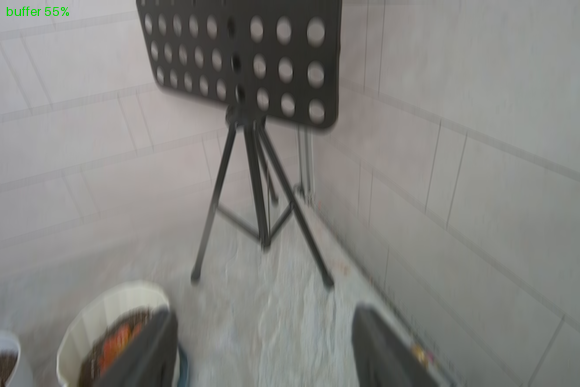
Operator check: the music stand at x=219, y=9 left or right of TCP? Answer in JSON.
{"answer": "left"}
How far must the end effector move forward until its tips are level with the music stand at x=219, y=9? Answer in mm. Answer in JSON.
{"answer_mm": 377}
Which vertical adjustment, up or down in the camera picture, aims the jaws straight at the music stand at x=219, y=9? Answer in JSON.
{"answer": "up"}
